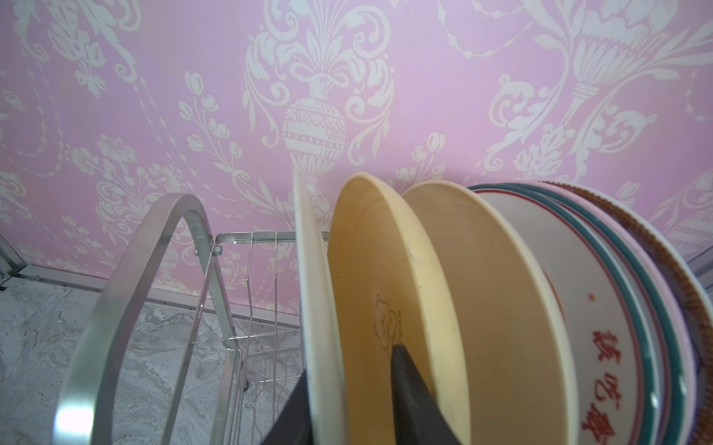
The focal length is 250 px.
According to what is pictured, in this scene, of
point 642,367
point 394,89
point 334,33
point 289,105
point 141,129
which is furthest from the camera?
point 141,129

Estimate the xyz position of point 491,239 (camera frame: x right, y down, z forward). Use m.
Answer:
(0.068, 0.010, 0.128)

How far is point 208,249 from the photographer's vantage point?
0.751 feet

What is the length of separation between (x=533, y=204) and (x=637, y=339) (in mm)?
78

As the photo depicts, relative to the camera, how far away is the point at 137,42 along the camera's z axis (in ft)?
0.901

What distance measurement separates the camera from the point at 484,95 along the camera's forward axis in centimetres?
27.6

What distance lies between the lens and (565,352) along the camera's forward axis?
95 millimetres

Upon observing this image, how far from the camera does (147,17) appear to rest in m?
0.260

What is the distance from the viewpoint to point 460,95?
27.8 cm

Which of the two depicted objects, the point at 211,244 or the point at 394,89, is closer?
the point at 211,244

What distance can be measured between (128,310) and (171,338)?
18.72 inches

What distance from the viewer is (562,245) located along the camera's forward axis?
14.5 centimetres

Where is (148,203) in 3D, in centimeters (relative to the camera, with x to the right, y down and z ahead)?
(-34.5, -2.2, 41.1)

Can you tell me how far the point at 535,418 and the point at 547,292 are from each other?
1.82 inches

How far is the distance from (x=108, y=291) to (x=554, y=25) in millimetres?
379

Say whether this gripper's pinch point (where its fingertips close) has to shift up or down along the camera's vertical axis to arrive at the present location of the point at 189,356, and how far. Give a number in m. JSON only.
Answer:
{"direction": "down", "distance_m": 0.041}

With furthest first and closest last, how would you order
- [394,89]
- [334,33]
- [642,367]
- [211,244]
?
[394,89] → [334,33] → [211,244] → [642,367]

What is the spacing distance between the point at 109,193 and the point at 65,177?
62 millimetres

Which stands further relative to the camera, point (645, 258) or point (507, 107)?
point (507, 107)

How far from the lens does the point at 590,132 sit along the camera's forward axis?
0.288 metres

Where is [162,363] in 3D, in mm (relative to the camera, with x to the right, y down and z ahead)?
(-345, 241, 439)

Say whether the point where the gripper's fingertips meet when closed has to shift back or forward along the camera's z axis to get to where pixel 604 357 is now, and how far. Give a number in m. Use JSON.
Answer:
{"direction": "forward", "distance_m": 0.031}

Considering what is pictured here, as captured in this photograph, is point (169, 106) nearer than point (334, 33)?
No

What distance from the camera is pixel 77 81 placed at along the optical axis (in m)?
0.305

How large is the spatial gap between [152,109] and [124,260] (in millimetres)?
286

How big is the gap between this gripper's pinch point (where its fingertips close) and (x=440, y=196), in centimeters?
11.0

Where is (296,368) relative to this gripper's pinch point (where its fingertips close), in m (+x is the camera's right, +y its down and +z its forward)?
(-0.118, 0.220, 0.383)
